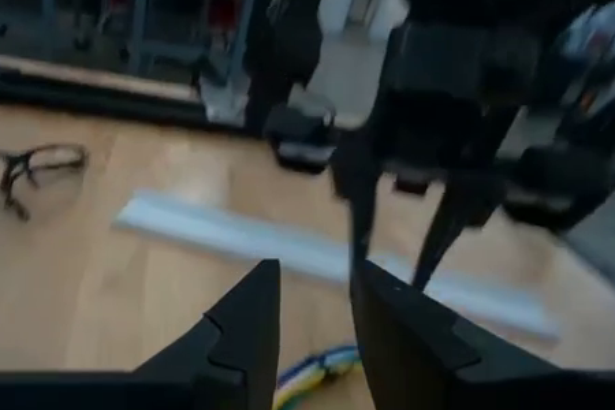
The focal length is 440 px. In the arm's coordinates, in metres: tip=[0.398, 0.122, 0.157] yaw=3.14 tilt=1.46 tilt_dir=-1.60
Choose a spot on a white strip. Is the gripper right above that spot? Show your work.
White strip: at (245, 238)
Spot straight below the gripper: below the picture
Gap right in the picture ≈ -0.012 m
Gap up in the picture ≈ 0.253 m
Picture right, in the arm's axes = (cos(yaw), sin(yaw)) = (cos(3.14), sin(3.14)) = (-1.000, 0.002)
Picture up, in the arm's axes = (-sin(yaw), cos(yaw)) = (-0.002, -1.000)
Move = gap right × picture right + gap up × picture up = -0.012 × (-1.000, 0.002) + 0.253 × (-0.002, -1.000) = (0.011, -0.253) m
New position = tip + move = (0.398, 0.122) + (0.011, -0.253) = (0.409, -0.131) m
Length of the move = √(0.011² + (-0.253)²) = 0.253 m
Lined up (within 0.02 m)? 0.253 ≥ 0.02, so no
